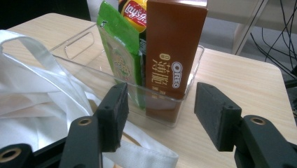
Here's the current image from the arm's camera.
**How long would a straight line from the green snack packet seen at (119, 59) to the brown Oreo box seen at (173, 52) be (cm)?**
about 11.3cm

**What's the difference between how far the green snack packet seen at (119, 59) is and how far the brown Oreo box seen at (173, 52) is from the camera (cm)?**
about 8.6cm

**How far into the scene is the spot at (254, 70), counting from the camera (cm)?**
about 37.0cm

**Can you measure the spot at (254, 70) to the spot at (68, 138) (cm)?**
about 43.0cm

